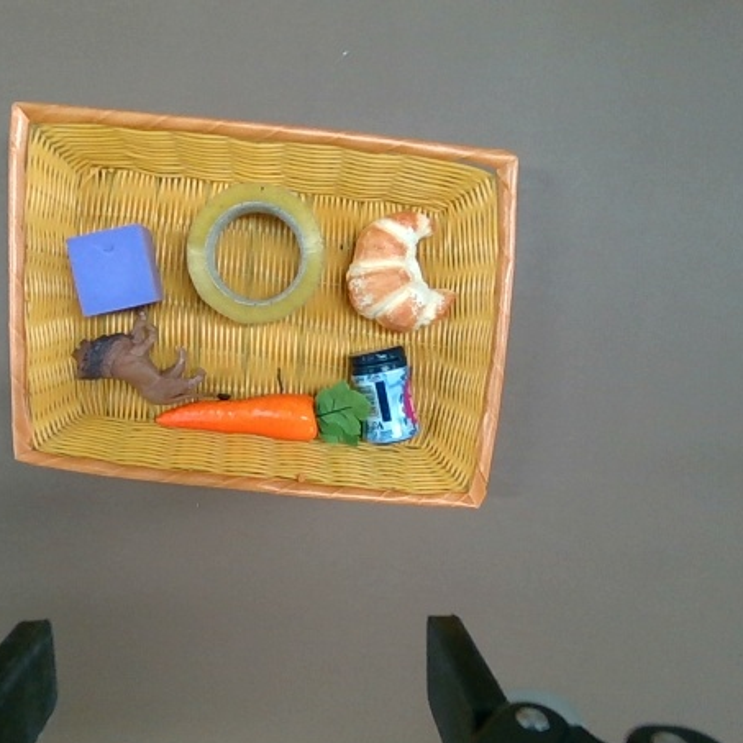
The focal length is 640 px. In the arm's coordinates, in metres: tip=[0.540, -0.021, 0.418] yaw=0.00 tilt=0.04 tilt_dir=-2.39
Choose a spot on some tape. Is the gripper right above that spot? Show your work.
Tape: at (245, 197)
Spot straight below the gripper: (279, 401)
Gap right in the picture ~ -0.024 m
Gap up in the picture ~ 0.168 m
Picture right, in the arm's axes = (cos(yaw), sin(yaw)) = (cos(0.00), sin(0.00)) = (1.000, 0.000)
Picture up, in the arm's axes = (-sin(yaw), cos(yaw)) = (0.000, 1.000)
Move = gap right * picture right + gap up * picture up = -0.024 * (1.000, 0.000) + 0.168 * (0.000, 1.000) = (-0.024, 0.168) m
Target = tip + move = (0.540, -0.021) + (-0.024, 0.168) = (0.516, 0.147) m
Length of the move = sqrt((-0.024)**2 + 0.168**2) = 0.170 m
Lined up (within 0.02 m)? 0.170 >= 0.02, so no
